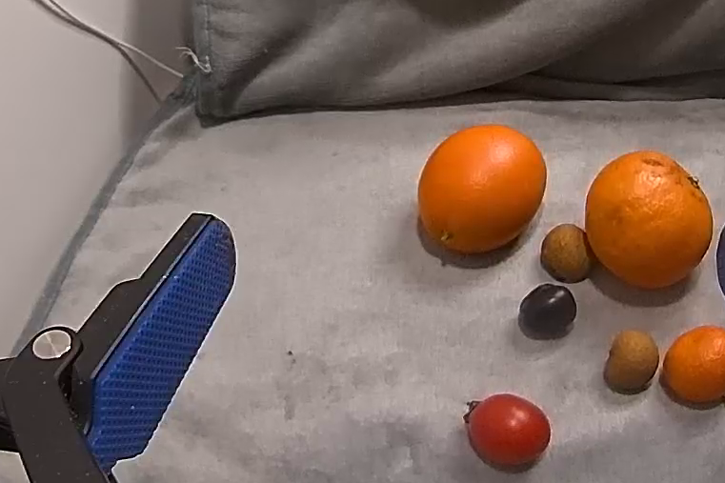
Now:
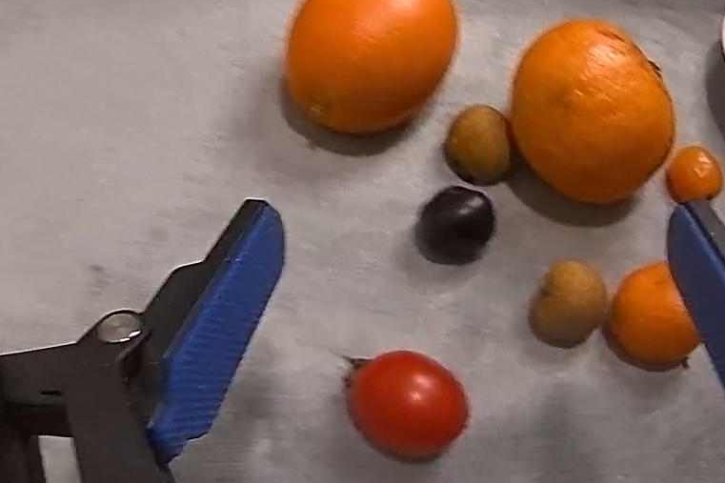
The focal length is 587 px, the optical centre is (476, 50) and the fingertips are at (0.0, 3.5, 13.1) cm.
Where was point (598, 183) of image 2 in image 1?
[652, 273]
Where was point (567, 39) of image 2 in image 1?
[619, 169]
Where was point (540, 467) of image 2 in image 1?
[605, 476]
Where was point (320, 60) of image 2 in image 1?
[442, 203]
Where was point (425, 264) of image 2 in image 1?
[527, 340]
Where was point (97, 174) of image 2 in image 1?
[284, 291]
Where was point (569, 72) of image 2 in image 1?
[619, 195]
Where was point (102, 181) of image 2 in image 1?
[288, 295]
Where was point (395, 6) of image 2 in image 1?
[494, 160]
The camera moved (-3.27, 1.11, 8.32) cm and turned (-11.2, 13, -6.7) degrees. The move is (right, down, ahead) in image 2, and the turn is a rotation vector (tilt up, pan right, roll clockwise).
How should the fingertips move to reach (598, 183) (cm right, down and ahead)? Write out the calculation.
Same point in image 1: (652, 273)
Lens distortion: too large to triangulate
Estimated depth ≈ 20.7 cm
Right of the camera ≈ 4.5 cm
Down from the camera ≈ 4.9 cm
Offset = (right, down, depth) − fingertips = (4.5, 4.9, 20.7) − (0.0, 3.5, 13.1) = (4.5, 1.4, 7.6) cm
Would the fingertips close on that exact spot? no
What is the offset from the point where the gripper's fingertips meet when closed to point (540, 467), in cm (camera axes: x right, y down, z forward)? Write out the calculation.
Same point in image 1: (605, 476)
Lens distortion: too large to triangulate
Estimated depth ≈ 14.6 cm
Right of the camera ≈ 2.0 cm
Down from the camera ≈ 12.8 cm
Offset = (right, down, depth) − fingertips = (2.0, 12.8, 14.6) − (0.0, 3.5, 13.1) = (2.0, 9.3, 1.5) cm
Would the fingertips close on that exact spot? no
